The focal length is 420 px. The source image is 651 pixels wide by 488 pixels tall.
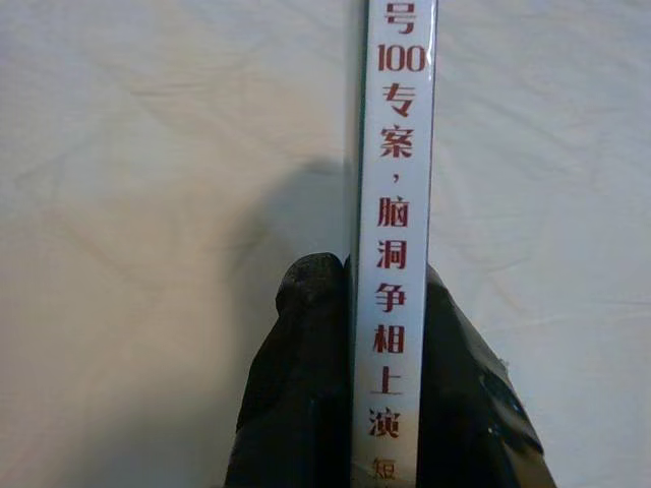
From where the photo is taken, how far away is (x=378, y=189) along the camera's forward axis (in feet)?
0.208

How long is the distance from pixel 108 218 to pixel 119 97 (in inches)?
2.96

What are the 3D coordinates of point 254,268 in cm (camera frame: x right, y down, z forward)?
(-3.4, 1.0, 18.4)

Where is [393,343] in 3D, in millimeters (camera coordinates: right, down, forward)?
(9, 14, 61)

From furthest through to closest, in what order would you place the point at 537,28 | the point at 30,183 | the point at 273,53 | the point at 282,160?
the point at 537,28 > the point at 273,53 > the point at 282,160 > the point at 30,183

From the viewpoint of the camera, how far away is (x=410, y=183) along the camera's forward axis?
0.064m

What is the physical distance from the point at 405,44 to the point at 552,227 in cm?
22.9

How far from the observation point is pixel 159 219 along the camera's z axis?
18.3 centimetres

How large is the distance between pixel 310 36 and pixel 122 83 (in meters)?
0.131

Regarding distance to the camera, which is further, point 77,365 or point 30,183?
point 30,183

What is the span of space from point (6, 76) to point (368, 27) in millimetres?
216

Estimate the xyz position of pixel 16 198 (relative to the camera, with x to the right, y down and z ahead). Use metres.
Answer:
(-0.129, -0.020, 0.169)

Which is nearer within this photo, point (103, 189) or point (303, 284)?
point (303, 284)

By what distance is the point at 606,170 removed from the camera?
304 mm

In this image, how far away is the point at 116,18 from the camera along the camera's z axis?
239mm

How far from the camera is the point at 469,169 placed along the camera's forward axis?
0.258 metres

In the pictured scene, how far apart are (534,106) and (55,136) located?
1.046ft

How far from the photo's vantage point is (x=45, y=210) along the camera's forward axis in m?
0.170

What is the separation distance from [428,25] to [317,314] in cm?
5.0

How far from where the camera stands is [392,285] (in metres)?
0.062

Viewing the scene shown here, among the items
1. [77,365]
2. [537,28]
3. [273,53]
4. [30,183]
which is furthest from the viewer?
[537,28]

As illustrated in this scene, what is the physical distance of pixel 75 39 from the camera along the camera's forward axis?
0.732 feet

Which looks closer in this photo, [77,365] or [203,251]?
[77,365]
